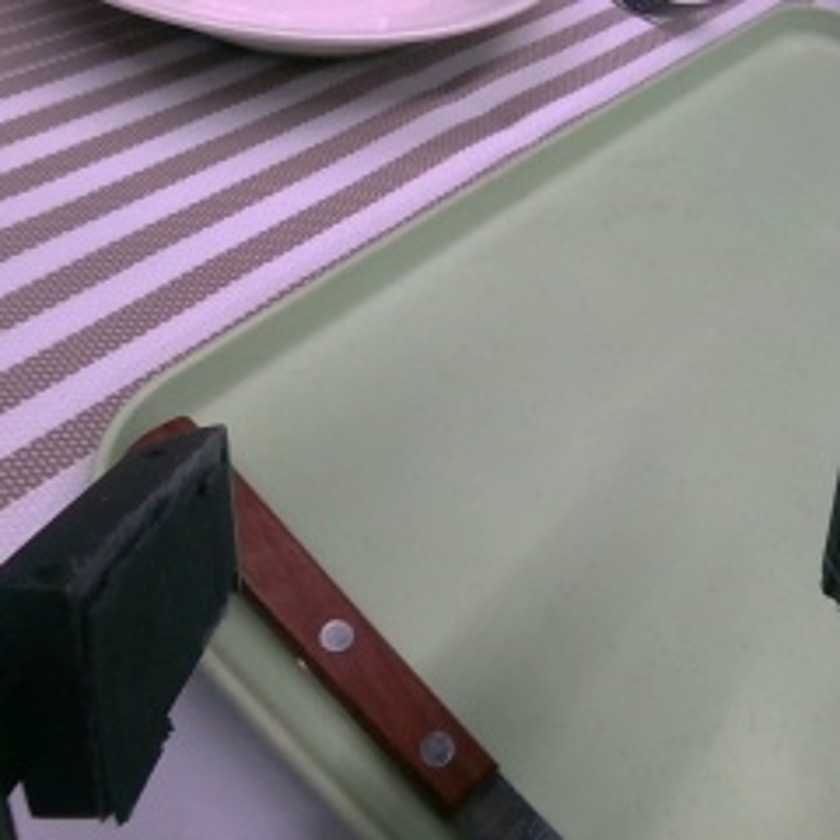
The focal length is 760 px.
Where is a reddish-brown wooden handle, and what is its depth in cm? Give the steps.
Position in the image: (292, 589)
Opposite edges: (311, 670), (369, 619)
Size in the image = sqrt((369 - 311)^2 + (670 - 619)^2) = 77 px
Physical size: about 1.4 cm
Depth = focal length * physical size / size in the image = 760 * 1.4 / 77 = 13.8 cm
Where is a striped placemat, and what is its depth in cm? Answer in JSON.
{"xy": [40, 183], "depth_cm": 22.2}
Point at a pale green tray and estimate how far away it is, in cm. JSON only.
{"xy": [827, 243], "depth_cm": 25.5}
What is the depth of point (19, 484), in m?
0.166
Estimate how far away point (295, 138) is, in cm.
25.1
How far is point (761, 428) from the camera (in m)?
0.202
